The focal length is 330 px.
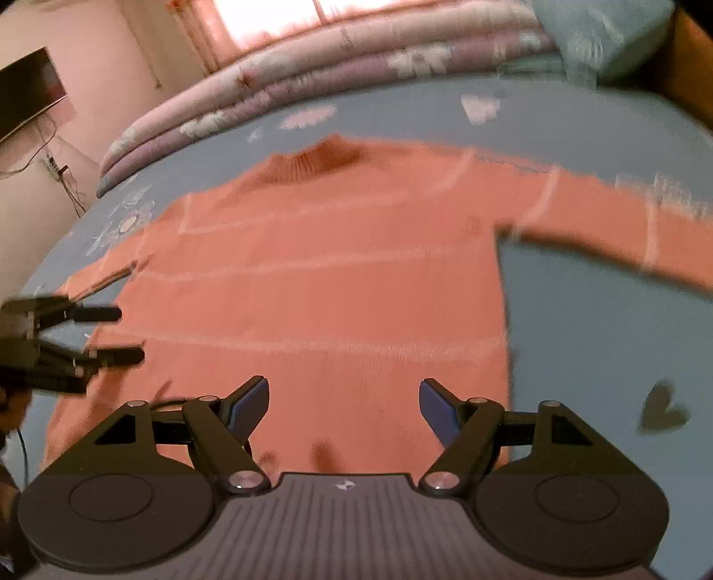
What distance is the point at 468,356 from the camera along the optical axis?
0.19 m

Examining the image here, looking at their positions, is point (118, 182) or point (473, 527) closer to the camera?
point (473, 527)

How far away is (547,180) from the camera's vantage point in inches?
10.97

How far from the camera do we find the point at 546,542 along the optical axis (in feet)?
0.11

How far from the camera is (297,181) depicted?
42.4 cm

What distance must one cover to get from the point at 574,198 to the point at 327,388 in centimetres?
27.8

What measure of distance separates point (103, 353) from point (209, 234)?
9.67 inches

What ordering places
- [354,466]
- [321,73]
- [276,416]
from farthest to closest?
[321,73]
[276,416]
[354,466]

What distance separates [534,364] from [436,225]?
14.7 cm

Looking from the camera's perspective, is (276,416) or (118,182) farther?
(118,182)

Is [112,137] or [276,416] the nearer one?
[276,416]

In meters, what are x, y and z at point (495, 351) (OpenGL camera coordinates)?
(0.089, -0.027, -0.182)

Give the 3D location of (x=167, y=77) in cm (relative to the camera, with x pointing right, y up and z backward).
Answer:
(-141.7, 182.4, -190.3)

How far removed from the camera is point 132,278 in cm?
39.6

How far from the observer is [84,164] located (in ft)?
4.58

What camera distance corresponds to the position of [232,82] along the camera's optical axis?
800 mm

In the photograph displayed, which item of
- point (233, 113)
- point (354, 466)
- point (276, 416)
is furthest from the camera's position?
point (233, 113)

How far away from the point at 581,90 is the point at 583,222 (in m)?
0.53

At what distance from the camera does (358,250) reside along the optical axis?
285 mm

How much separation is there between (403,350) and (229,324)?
0.15 metres

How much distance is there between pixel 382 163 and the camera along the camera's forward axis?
14.82 inches

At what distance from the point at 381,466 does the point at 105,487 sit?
0.487 feet

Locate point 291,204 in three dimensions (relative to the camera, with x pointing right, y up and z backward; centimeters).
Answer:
(-6.5, 12.2, -38.4)
